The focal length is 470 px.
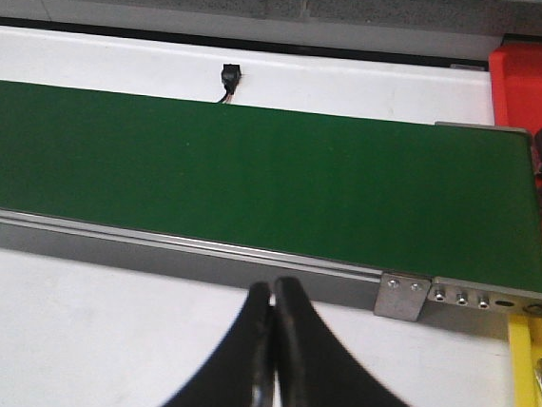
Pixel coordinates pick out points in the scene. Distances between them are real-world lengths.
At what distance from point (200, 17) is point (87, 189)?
30.1 centimetres

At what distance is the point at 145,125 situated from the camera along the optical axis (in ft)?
1.40

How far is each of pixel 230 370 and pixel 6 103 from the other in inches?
18.80

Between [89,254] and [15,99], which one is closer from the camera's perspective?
[89,254]

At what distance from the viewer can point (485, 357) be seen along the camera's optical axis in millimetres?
356

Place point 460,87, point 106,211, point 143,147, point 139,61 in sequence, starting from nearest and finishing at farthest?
point 106,211 → point 143,147 → point 460,87 → point 139,61

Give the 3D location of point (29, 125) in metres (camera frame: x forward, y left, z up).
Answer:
(0.438, 0.226, 0.072)

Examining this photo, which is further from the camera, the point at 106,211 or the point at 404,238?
the point at 106,211

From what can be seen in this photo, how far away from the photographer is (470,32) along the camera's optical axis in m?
0.50

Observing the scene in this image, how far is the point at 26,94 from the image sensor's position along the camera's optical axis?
0.47 meters

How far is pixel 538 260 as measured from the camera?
32.4 centimetres

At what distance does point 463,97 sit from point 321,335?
0.50 meters

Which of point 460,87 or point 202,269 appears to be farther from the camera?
point 460,87

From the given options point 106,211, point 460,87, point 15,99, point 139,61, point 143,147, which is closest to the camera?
point 106,211

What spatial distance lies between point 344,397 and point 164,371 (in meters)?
0.33

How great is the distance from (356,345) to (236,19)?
0.41 m

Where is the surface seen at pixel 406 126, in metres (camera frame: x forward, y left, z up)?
(0.404, -0.117, 0.066)

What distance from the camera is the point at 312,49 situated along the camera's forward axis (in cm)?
58.1

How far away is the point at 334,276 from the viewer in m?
0.34

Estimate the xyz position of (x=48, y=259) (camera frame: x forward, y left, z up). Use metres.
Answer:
(0.432, 0.203, -0.051)

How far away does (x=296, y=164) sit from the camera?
387 mm

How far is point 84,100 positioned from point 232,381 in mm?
439

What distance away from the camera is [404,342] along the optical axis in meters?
0.37
